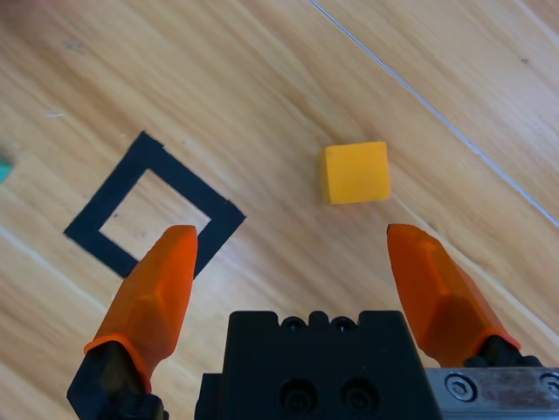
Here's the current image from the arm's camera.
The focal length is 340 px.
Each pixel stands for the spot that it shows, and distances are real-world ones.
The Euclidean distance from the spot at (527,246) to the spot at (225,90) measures 27 cm.
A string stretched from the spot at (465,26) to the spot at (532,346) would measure 26 cm.
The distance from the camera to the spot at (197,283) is 27 cm.
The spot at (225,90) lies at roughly 26 cm from the camera.
